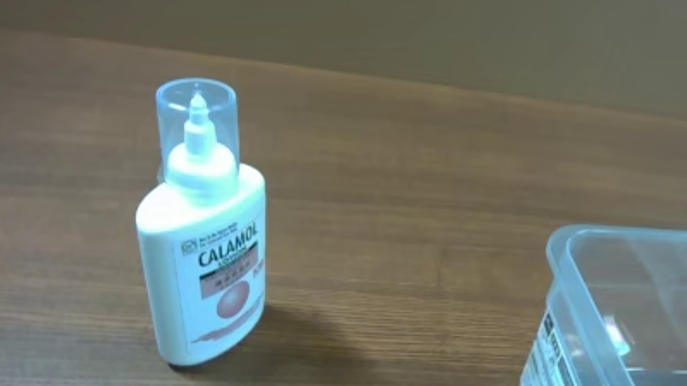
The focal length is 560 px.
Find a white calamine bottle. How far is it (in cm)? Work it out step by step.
Position in the image: (202, 212)
Endpoints: (138, 228), (266, 228)
Span in pixels = 266 - 138 = 128 px
Actual span ≈ 5.7 cm
Depth = focal length · actual span / span in pixels = 560 · 5.7 / 128 = 24.9 cm
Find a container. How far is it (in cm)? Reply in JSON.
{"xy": [660, 292], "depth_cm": 28.4}
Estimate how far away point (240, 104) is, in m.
0.498
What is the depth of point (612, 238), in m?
0.258
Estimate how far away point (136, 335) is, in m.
0.290
